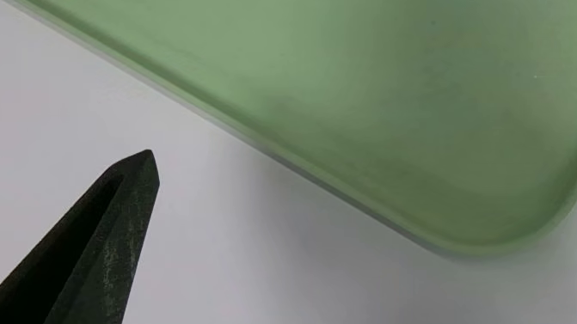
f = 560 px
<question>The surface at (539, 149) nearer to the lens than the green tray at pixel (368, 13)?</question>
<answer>yes</answer>
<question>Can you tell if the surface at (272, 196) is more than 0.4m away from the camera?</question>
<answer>no</answer>
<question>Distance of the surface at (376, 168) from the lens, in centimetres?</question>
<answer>Estimated at 20.8cm.</answer>
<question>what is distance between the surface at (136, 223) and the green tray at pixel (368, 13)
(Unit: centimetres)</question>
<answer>The distance is about 14.3cm.</answer>
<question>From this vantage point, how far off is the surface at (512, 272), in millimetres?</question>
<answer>It's roughly 187mm from the lens.</answer>
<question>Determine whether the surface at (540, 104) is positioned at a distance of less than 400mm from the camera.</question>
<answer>yes</answer>
